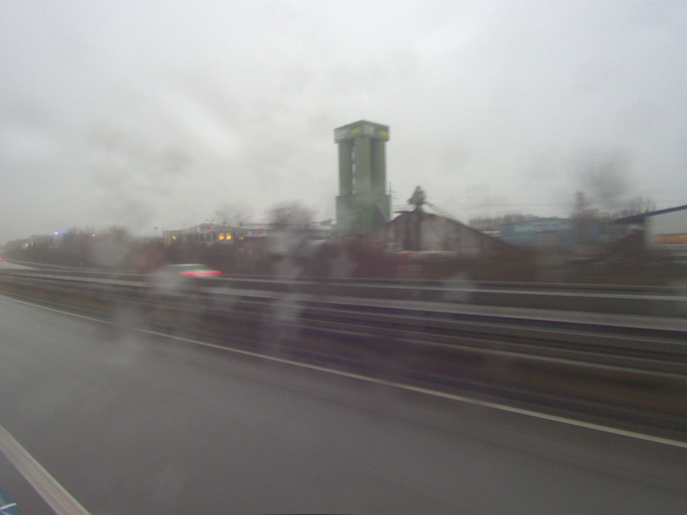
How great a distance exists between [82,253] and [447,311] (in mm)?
82574

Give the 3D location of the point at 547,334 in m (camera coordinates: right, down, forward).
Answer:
(2.40, 0.89, 5.28)

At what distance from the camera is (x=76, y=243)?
246 ft

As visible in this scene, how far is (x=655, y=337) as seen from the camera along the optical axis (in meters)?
4.70

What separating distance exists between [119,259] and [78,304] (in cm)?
4342

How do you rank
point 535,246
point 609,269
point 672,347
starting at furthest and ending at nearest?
point 535,246, point 609,269, point 672,347

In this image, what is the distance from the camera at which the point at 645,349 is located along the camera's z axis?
475 centimetres

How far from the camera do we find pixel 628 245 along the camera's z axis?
21.1 meters

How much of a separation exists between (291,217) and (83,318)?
78.3 feet

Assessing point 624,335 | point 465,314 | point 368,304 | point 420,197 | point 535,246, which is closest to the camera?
point 624,335

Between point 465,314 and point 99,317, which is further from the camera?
point 99,317

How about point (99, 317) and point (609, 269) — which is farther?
point (609, 269)

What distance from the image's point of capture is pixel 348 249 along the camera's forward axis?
100 ft

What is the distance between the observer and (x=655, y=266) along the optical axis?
1852 cm

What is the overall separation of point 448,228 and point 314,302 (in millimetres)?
67058

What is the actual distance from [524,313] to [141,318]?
9.22m

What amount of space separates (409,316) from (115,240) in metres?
65.5

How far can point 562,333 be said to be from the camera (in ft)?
17.1

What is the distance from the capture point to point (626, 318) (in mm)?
5219

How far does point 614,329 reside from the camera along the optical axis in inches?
214

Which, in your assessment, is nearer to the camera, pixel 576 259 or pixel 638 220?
pixel 638 220

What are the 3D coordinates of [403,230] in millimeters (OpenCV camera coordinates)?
(10257, -4514, 74409)

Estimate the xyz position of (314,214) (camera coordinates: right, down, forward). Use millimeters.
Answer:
(-2443, -3454, 35586)
